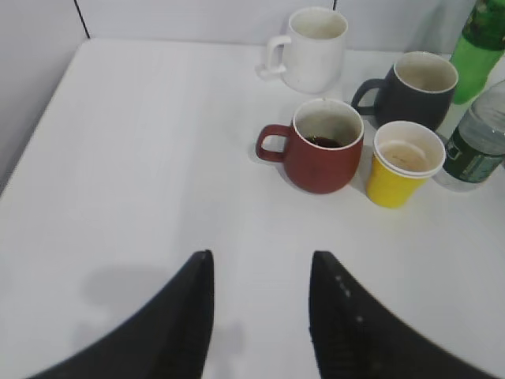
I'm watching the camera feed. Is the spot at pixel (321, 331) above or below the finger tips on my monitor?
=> The spot at pixel (321, 331) appears below the finger tips in the image.
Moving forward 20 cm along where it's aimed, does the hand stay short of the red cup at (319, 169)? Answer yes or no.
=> yes
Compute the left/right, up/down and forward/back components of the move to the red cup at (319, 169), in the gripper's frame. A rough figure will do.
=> It's 0.07 m to the right, 0.07 m down and 0.30 m forward.
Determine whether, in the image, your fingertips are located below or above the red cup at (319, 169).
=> In the image, the fingertips are below the red cup at (319, 169).
